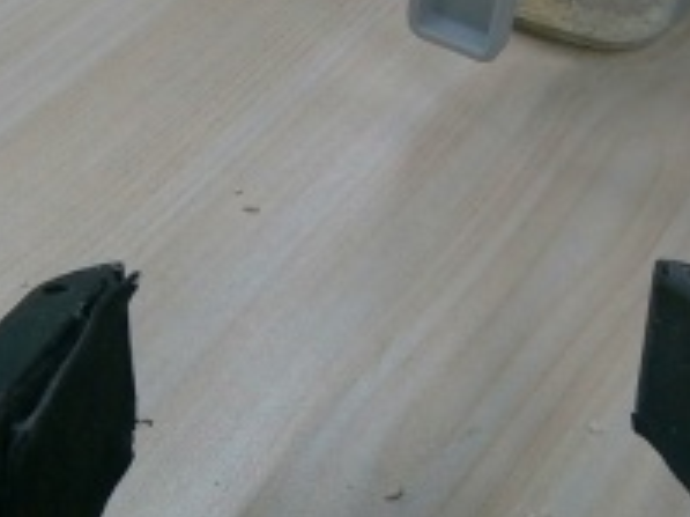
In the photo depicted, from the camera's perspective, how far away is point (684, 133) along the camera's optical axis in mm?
178

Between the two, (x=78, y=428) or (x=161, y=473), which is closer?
(x=78, y=428)

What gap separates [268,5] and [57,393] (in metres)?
0.159

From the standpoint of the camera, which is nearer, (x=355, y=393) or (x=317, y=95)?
(x=355, y=393)

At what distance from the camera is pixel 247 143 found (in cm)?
18.0

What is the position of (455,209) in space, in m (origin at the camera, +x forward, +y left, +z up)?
(0.167, -0.024, 0.011)

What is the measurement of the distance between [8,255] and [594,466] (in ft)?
0.420

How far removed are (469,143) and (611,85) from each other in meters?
0.041

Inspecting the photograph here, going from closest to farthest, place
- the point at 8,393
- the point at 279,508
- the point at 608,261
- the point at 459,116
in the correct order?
the point at 8,393, the point at 279,508, the point at 608,261, the point at 459,116

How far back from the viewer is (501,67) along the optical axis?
0.192 meters

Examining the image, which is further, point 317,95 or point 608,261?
point 317,95

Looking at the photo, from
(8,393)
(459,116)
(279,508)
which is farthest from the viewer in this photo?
(459,116)

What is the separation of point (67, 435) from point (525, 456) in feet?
0.290

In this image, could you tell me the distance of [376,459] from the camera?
0.451ft

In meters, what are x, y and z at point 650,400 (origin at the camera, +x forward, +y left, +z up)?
(0.096, -0.038, -0.018)

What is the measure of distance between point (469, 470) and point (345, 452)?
2.3 centimetres

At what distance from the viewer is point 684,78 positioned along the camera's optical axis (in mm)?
188

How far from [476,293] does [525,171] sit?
0.035 meters

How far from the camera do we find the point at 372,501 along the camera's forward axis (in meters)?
0.133

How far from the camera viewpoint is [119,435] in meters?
0.092

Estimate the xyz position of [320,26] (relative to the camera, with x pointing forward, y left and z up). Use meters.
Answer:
(0.202, 0.007, 0.063)

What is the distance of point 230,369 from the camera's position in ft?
0.485

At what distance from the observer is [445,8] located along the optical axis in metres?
0.157
